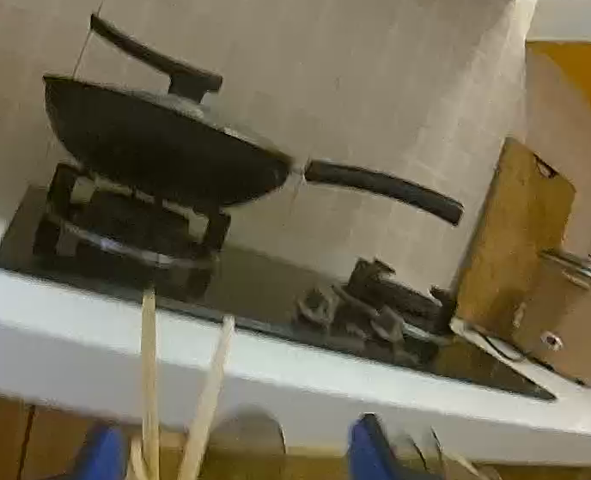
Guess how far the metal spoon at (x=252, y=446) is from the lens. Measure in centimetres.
18.9 centimetres
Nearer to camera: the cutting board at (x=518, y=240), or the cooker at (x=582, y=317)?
The cooker
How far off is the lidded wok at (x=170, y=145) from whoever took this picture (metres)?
0.501 metres
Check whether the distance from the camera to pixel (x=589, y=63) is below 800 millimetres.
No
